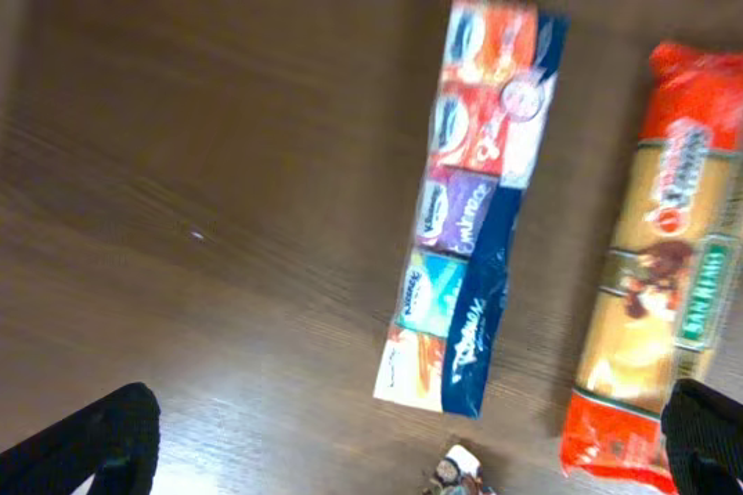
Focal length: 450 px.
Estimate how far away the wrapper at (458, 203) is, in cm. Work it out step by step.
Physical size ≈ 6.3 cm
Edges: (420, 196), (517, 215)
Apparent size = √((517 - 420)² + (215 - 196)²) = 99 px
Distance = focal length · physical size / apparent size = 450 · 6.3 / 99 = 28.6 cm
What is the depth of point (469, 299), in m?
0.280
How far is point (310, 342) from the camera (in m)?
0.359
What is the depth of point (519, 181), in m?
0.279
